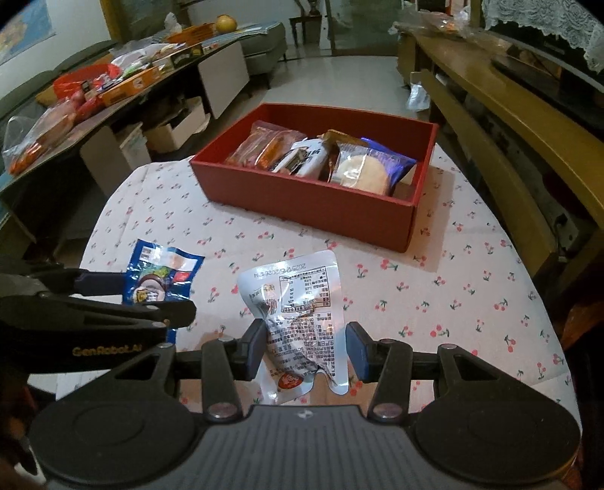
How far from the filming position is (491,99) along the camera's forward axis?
27.5 centimetres

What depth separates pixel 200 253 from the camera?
32.0 centimetres

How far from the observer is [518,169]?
0.311m

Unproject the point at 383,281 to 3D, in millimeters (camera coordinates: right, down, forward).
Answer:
(77, 20, 269)

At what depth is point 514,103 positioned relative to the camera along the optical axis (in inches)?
10.62

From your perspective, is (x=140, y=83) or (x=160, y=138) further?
(x=160, y=138)

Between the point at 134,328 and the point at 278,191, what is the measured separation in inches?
8.99

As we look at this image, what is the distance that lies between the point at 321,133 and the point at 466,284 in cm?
31.1

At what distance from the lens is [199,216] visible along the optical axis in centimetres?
36.4

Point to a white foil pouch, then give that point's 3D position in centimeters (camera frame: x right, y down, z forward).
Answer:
(298, 324), at (-0.4, 3.3, 14.5)

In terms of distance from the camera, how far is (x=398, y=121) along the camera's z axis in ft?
1.123

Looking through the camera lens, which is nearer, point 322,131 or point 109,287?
point 109,287

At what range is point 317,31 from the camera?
2.348m

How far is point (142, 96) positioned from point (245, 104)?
0.905m

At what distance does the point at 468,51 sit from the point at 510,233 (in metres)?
0.644

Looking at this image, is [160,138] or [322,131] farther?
[160,138]

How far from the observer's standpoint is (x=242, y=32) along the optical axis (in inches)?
46.29

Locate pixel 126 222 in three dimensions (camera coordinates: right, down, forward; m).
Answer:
(-0.288, -0.063, 0.384)
